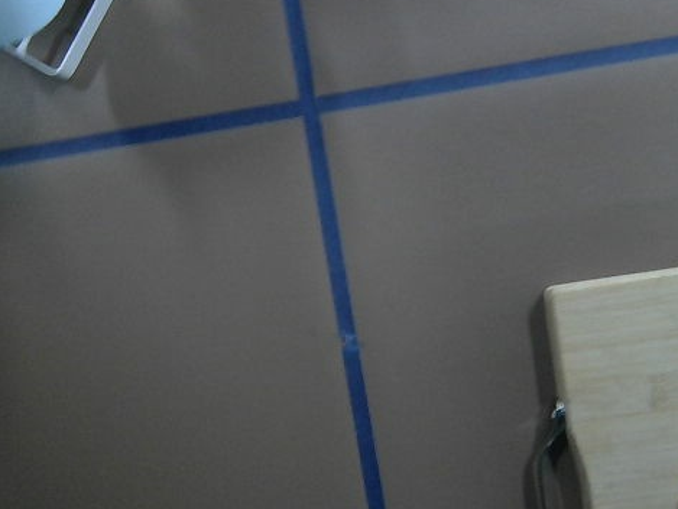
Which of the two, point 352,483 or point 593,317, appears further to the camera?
point 352,483

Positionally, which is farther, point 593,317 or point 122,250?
point 122,250

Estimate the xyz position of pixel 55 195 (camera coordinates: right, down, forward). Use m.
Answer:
(-0.162, -0.034, 0.388)

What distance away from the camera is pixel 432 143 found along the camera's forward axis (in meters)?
0.376

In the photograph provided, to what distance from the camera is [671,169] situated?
0.368 meters

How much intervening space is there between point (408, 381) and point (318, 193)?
118 mm

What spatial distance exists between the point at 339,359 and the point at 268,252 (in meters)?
0.073

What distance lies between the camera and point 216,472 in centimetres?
38.8

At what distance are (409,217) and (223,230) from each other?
0.347 ft

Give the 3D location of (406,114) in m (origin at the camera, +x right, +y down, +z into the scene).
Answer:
(0.038, -0.078, 0.376)

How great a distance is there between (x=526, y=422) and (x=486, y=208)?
0.403ft

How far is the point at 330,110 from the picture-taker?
37.8cm

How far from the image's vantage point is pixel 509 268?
37.5 centimetres

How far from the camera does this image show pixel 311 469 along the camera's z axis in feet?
1.261

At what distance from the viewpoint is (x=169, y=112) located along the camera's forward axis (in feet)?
1.258

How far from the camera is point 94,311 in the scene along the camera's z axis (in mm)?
389

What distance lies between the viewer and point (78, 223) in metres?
0.388

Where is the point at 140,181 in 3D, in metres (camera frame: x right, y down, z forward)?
(-0.113, -0.041, 0.385)

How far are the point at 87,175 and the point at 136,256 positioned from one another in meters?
0.054

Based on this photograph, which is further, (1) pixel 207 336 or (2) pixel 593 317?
(1) pixel 207 336

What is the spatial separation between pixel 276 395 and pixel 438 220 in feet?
0.445
